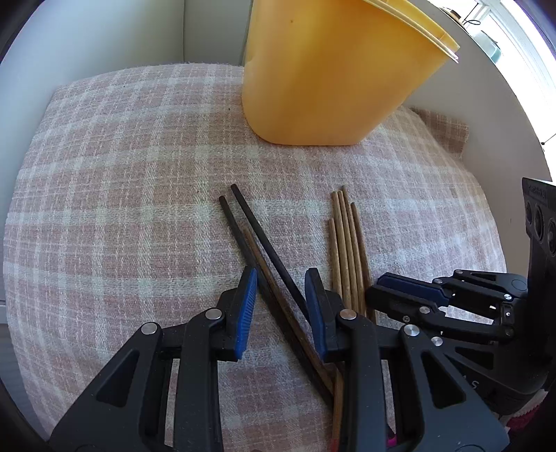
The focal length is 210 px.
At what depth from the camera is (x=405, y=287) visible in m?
0.122

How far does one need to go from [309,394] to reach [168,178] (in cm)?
16.6

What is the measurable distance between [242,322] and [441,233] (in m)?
0.211

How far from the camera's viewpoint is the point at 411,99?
221 millimetres

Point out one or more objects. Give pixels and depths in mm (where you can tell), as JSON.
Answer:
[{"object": "pink plaid cloth", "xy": [122, 209], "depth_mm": 111}, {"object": "tall yellow container", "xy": [330, 80]}]

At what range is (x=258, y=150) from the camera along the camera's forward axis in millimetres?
152

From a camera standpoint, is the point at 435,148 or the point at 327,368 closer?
the point at 327,368

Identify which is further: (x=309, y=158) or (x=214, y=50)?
(x=214, y=50)

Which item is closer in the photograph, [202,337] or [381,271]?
[202,337]

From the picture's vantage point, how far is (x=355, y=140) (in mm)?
175

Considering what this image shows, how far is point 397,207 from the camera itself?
0.554ft

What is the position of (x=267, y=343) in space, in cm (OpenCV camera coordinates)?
(-0.7, 7.1, 10.8)

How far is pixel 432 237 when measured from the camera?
0.169 metres

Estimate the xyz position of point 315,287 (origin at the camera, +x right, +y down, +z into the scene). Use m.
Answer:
(0.017, 0.032, 0.098)

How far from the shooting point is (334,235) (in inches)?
5.56

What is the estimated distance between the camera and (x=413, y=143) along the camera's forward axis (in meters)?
0.215

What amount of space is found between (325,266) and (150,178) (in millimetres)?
130

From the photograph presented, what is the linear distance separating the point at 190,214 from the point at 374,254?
0.426ft
